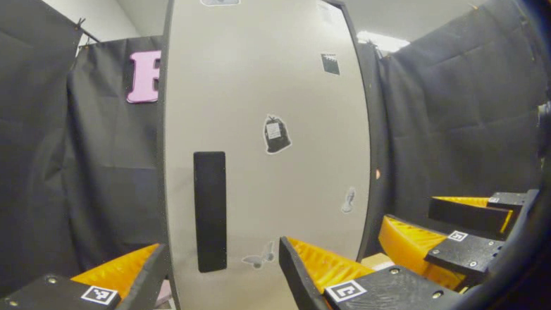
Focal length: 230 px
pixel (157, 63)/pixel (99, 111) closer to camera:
pixel (99, 111)
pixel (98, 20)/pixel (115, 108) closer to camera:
pixel (115, 108)
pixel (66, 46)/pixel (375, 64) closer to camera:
pixel (66, 46)
